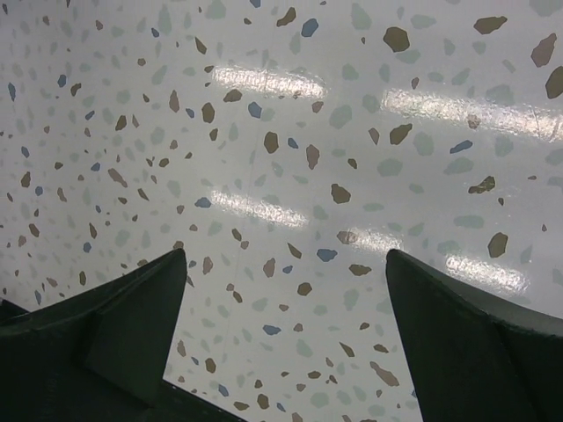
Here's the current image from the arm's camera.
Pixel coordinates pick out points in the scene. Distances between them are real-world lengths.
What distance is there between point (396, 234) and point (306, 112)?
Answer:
Approximately 128 millimetres.
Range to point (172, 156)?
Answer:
Approximately 354 millimetres.
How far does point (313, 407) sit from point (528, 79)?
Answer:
Approximately 342 millimetres.
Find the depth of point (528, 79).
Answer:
Approximately 237 millimetres.
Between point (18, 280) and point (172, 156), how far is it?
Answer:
Approximately 338 millimetres.
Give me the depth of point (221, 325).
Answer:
Approximately 374 millimetres.
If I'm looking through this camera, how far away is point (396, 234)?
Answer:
Approximately 289 millimetres.
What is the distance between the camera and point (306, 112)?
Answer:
Approximately 296 millimetres.
